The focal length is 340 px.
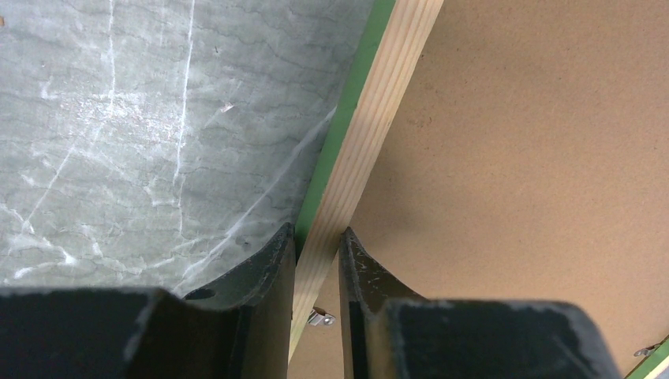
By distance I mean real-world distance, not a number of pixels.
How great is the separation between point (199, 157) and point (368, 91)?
69 mm

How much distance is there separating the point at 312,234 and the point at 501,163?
95mm

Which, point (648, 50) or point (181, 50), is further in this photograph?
point (648, 50)

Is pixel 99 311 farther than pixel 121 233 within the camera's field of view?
No

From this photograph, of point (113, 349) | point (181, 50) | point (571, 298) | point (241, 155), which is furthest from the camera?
point (571, 298)

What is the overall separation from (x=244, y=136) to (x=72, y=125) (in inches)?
2.29

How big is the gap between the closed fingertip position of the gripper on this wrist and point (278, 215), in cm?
2.0

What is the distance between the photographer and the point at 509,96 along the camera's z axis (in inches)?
5.67

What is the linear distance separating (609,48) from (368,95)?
0.113 meters

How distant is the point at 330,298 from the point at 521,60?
0.413 feet

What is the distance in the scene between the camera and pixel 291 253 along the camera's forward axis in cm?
10.7

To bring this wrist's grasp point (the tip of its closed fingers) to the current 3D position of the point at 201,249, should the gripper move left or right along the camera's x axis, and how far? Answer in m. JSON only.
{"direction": "left", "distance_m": 0.053}

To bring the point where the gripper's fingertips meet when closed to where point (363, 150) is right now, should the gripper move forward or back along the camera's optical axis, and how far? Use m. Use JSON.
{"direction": "back", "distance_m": 0.023}

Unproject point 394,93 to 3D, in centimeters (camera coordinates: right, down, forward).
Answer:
(2.1, -3.4, 11.9)

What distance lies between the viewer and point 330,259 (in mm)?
103

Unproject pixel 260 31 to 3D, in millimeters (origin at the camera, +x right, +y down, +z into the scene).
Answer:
(-25, -55, 116)

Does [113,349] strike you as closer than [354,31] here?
Yes

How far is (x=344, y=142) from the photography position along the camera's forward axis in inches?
4.83

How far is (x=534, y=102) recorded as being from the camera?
0.148 metres

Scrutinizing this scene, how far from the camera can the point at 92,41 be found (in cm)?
10.7

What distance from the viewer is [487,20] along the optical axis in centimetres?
12.7

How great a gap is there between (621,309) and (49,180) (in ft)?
1.121

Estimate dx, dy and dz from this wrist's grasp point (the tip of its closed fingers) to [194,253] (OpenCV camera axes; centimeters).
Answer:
(-5.6, 1.0, 0.3)

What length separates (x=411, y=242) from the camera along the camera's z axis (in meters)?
0.172

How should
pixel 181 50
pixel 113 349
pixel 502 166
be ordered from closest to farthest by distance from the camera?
pixel 113 349 → pixel 181 50 → pixel 502 166

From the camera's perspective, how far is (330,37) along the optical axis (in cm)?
12.2

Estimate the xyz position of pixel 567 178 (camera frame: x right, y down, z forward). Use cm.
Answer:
(11.9, -0.7, 17.1)
